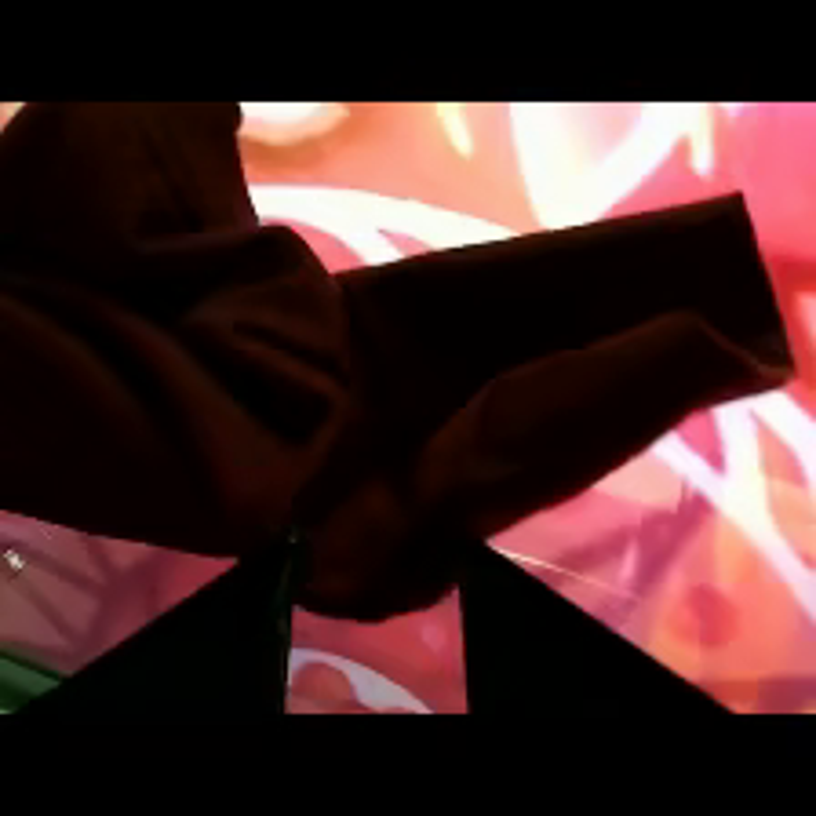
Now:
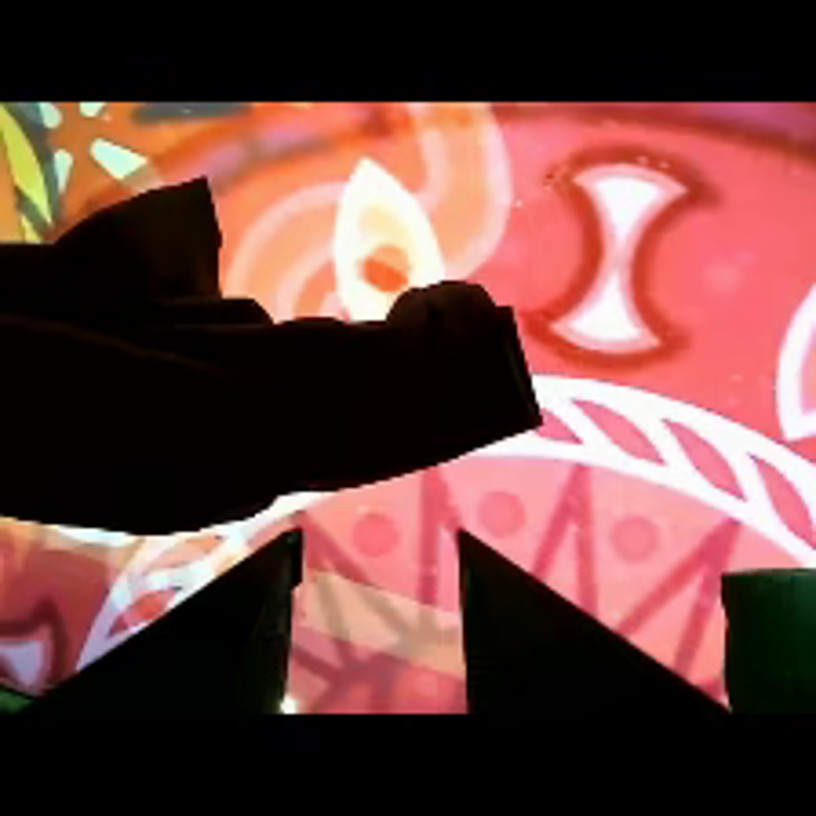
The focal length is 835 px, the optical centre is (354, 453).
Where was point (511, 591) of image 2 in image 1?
on the gripper
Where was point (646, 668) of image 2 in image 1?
on the gripper
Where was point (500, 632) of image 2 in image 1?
on the gripper
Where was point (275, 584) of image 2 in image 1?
on the gripper
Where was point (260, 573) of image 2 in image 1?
on the gripper
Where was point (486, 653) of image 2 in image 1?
on the gripper
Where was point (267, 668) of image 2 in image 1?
on the gripper
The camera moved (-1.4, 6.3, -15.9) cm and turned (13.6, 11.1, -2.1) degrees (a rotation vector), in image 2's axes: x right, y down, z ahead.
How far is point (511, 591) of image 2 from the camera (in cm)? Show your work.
In image 1: it moves with the camera, so can't triangulate
Depth ≈ 13.6 cm
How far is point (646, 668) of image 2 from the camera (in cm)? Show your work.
In image 1: it moves with the camera, so can't triangulate
Depth ≈ 11.1 cm
